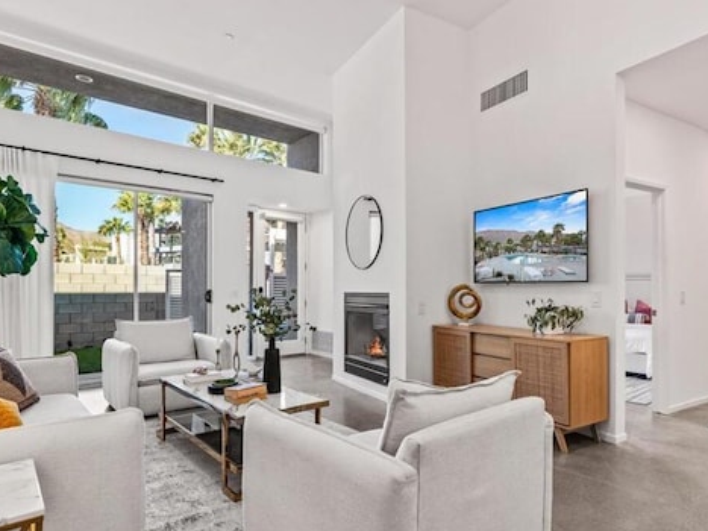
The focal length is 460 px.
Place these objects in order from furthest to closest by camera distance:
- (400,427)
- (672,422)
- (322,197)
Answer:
(322,197)
(672,422)
(400,427)

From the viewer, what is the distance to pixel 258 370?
3707 mm

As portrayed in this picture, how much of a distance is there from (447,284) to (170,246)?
3.61m

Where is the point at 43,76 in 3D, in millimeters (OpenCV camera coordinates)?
(-3277, -1988, 5227)

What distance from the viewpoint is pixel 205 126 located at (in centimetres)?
624

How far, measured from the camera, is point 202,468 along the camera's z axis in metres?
2.89

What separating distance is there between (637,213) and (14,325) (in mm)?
7998

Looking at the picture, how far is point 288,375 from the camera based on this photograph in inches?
230

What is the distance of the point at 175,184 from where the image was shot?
5804 millimetres

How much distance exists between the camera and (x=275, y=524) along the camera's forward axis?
1674mm

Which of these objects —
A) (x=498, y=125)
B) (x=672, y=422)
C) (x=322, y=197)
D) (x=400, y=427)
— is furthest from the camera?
(x=322, y=197)

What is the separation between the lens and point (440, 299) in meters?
4.57

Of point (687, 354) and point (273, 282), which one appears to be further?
point (273, 282)

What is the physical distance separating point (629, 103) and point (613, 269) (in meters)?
1.66

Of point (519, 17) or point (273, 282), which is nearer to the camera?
point (519, 17)

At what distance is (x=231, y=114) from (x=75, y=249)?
8.59 ft

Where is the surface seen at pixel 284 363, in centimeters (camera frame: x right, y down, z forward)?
(-101, 145, 682)

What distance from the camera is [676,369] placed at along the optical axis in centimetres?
411

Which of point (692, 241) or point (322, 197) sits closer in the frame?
point (692, 241)

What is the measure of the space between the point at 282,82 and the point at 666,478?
5.81 metres

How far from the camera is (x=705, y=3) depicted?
2882mm

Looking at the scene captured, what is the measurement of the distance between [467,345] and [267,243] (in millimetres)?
4249

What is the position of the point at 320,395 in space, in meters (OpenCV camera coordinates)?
(-0.34, 1.37, 4.82)
